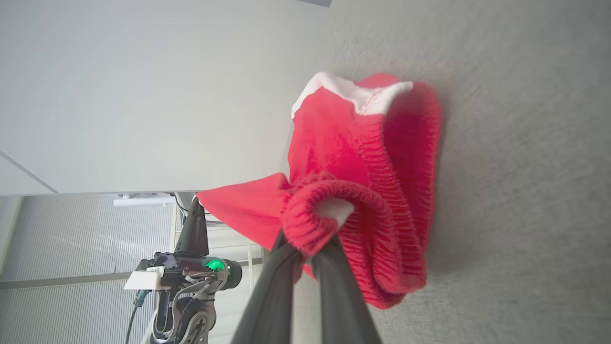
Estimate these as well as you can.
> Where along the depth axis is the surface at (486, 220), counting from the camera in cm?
~10.5 cm
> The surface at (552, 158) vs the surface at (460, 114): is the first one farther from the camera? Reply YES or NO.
NO
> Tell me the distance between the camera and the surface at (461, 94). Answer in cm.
~11.9 cm
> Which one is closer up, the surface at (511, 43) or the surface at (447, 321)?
the surface at (511, 43)
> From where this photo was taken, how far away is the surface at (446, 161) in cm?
~12.5 cm
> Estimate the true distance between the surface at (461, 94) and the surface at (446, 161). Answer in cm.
~3.6 cm
